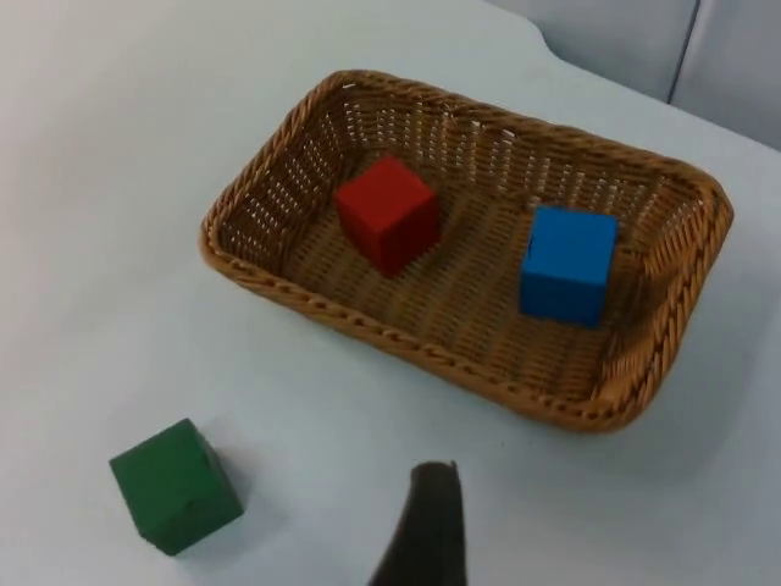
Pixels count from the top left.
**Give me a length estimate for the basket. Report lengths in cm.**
29.3 centimeters

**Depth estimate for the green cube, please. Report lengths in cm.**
40.5 centimeters

